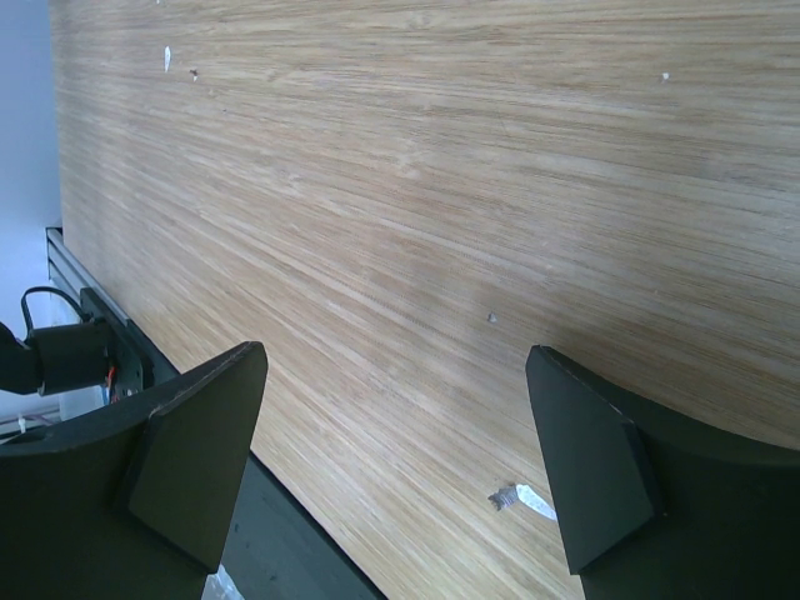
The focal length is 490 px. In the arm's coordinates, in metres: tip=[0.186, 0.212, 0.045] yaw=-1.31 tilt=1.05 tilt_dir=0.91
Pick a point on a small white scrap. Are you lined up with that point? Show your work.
Small white scrap: pixel (525, 501)
Going straight down, the gripper lands at: (463, 343)
Gap right in the image ≈ 0.025 m
Gap up in the image ≈ -0.049 m
Image right, in the arm's axes = (cos(yaw), sin(yaw)) = (cos(-1.31), sin(-1.31)) = (0.258, -0.966)
Image up, in the arm's axes = (-sin(yaw), cos(yaw)) = (0.966, 0.258)
Move = gap right · image right + gap up · image up = 0.025 · (0.258, -0.966) + (-0.049) · (0.966, 0.258) = (-0.041, -0.037) m
Goal = tip + move = (0.186, 0.212) + (-0.041, -0.037) = (0.145, 0.175) m
Length of the move = √((-0.041)² + (-0.037)²) = 0.055 m
Lined up (within 0.02 m)? 0.055 ≥ 0.02, so no
